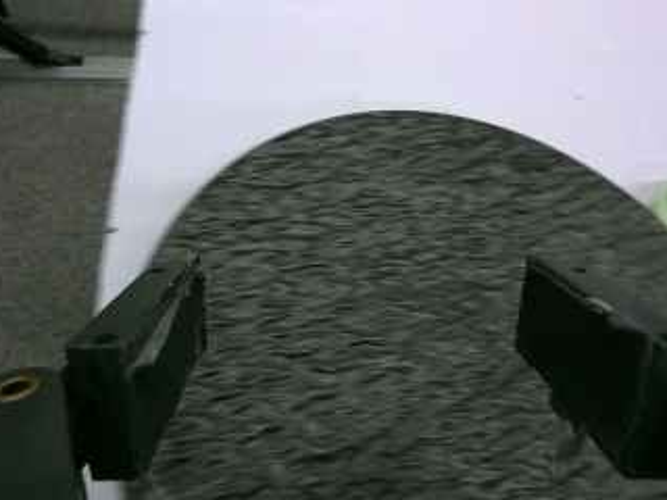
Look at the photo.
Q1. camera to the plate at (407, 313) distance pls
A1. 163 mm

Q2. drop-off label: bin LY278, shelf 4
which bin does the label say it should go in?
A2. bin LY278

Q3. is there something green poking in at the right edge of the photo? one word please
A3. yes

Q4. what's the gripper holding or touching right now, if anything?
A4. it doesn't look like it's holding anything, the jaws are open with nothing gripped between them.

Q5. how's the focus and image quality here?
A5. a bit soft and grainy

